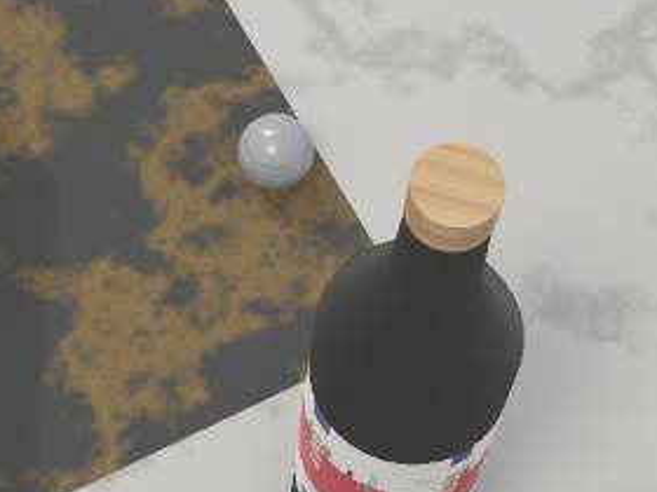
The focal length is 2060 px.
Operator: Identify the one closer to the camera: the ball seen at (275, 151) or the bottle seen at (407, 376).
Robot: The bottle
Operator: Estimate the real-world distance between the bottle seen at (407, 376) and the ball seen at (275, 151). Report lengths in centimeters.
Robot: 25.6 cm
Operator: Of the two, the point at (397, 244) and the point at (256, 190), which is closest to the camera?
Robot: The point at (397, 244)
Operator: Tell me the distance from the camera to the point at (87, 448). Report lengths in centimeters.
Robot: 91.7 cm
